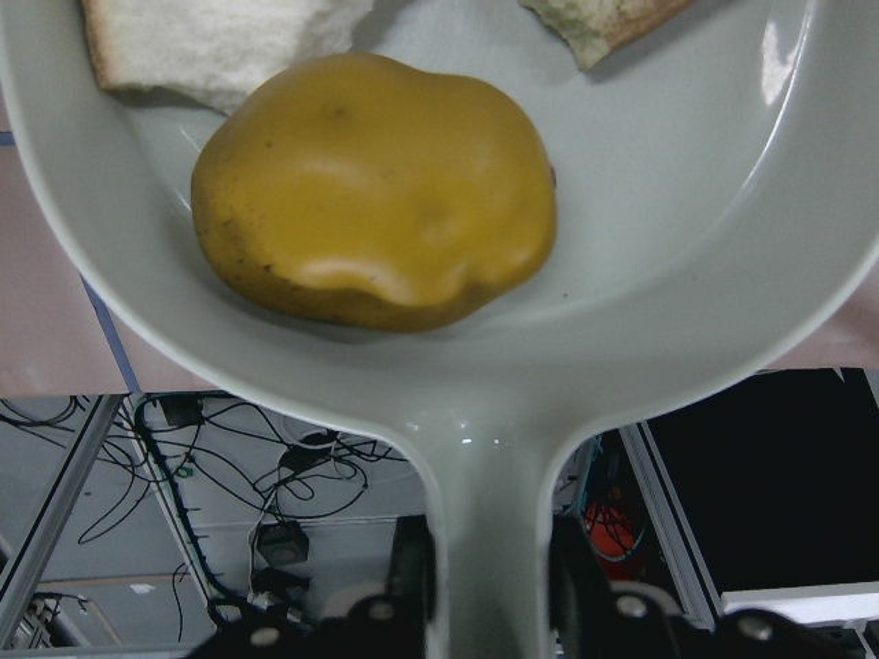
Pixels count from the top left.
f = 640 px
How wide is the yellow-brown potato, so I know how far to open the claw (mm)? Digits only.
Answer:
89
